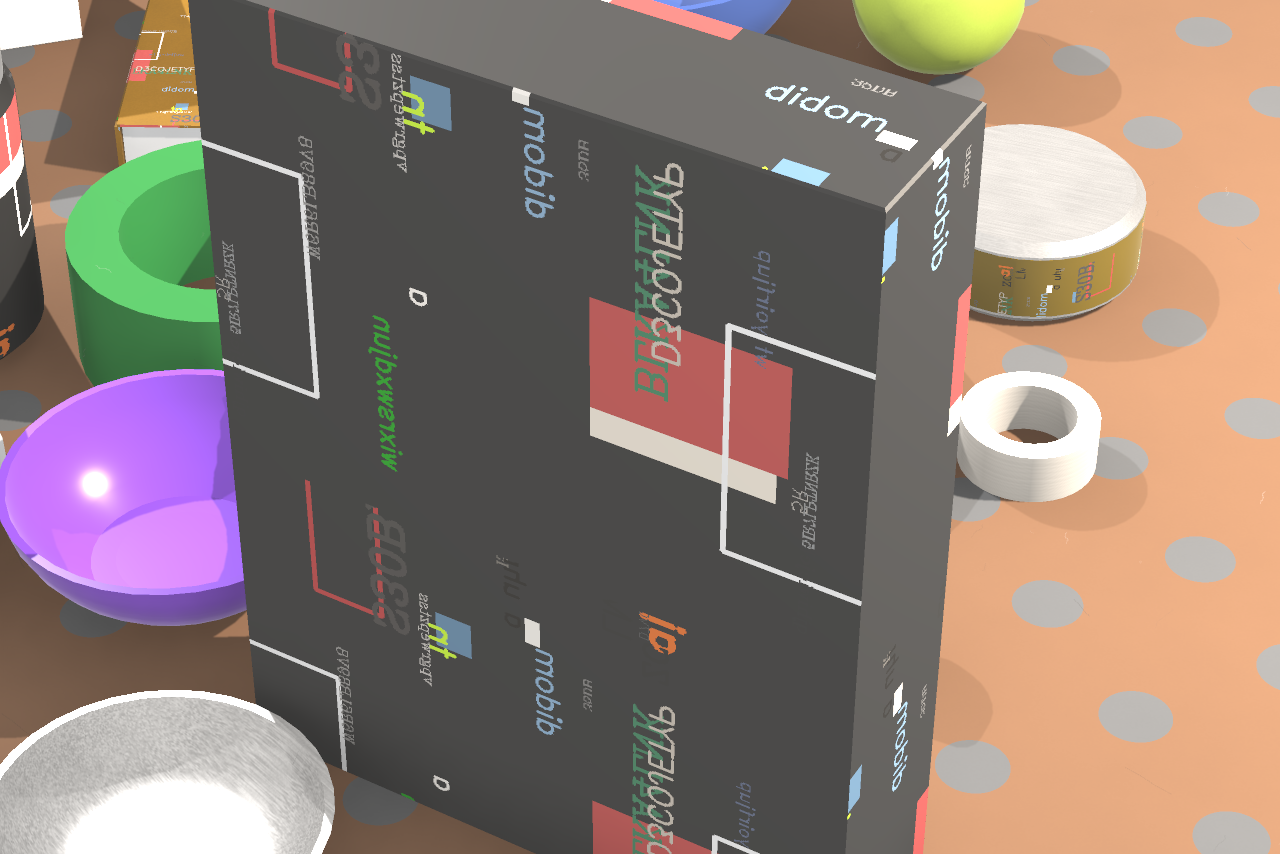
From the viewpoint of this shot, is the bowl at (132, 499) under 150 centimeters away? yes
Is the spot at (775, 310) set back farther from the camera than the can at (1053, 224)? no
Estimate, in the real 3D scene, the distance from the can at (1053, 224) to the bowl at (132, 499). It comes to 34.3 centimeters.
